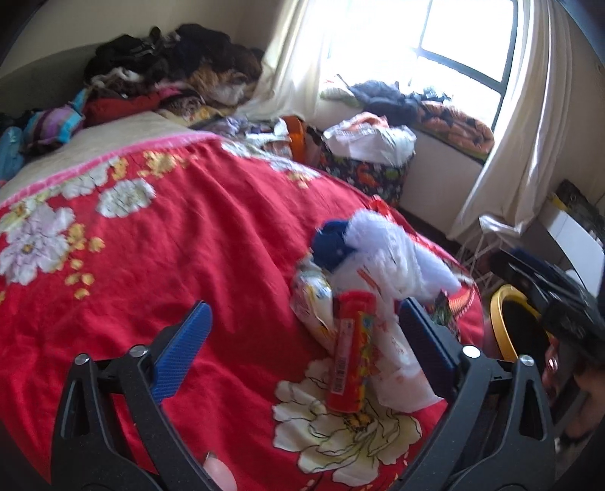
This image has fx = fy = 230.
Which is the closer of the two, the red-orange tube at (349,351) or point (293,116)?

The red-orange tube at (349,351)

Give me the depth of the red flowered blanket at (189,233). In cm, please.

~24.7 cm

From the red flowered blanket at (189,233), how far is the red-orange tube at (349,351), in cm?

~21.0 cm

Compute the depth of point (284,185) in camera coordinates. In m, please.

~0.407 m

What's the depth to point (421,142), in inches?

~49.2 in

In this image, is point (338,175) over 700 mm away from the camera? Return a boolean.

True

